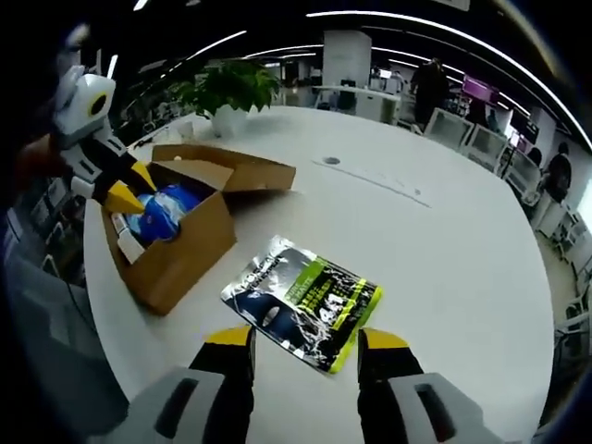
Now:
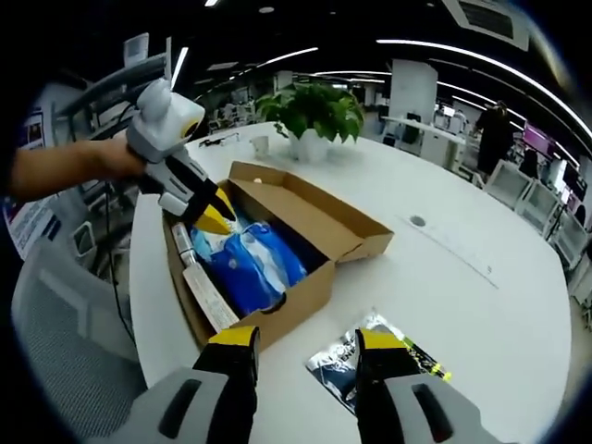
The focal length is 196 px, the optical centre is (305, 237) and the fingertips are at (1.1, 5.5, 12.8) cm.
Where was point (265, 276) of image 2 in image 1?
[172, 218]
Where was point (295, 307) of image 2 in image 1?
[197, 240]
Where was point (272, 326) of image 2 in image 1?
[180, 260]
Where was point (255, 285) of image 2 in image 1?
[164, 227]
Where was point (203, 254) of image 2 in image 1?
[135, 228]
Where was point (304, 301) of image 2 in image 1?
[206, 235]
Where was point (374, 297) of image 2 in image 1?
[283, 227]
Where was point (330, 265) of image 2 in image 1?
[218, 195]
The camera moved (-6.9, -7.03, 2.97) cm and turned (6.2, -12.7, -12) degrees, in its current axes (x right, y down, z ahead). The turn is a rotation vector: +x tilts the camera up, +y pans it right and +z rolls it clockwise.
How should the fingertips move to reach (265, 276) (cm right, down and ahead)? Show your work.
Same point in image 1: (172, 218)
Lens distortion: too large to triangulate
Depth by eye ≈ 20.5 cm
Right of the camera = (x - centre x) * depth / focal length = (265 - 305) * 20.5 / 196 = -4.2 cm
Down from the camera = (y - centre y) * depth / focal length = (276 - 237) * 20.5 / 196 = 4.1 cm
From the fingertips = (right, down, depth) - fingertips = (-4.2, 4.1, 20.5) - (1.1, 5.5, 12.8) = (-5.3, -1.4, 7.7) cm
Between the fingers? no
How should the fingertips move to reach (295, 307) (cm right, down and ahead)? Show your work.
Same point in image 1: (197, 240)
Lens distortion: too large to triangulate
Depth by eye ≈ 19.6 cm
Right of the camera ≈ -1.0 cm
Down from the camera ≈ 7.4 cm
From the fingertips = (right, down, depth) - fingertips = (-1.0, 7.4, 19.6) - (1.1, 5.5, 12.8) = (-2.1, 1.9, 6.8) cm
Between the fingers? no
